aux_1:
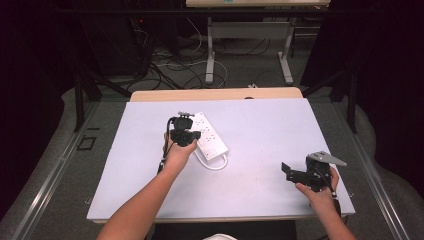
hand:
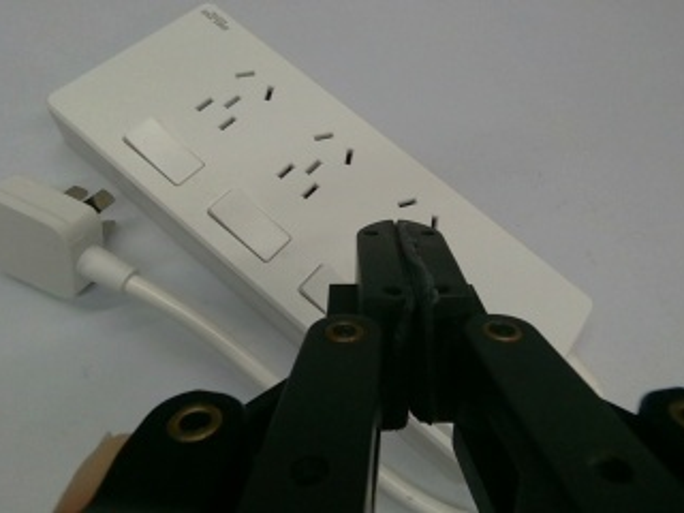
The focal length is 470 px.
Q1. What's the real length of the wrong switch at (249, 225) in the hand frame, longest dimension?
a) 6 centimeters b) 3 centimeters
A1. b

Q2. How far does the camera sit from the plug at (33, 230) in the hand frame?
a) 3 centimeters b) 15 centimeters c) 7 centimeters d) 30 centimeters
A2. b

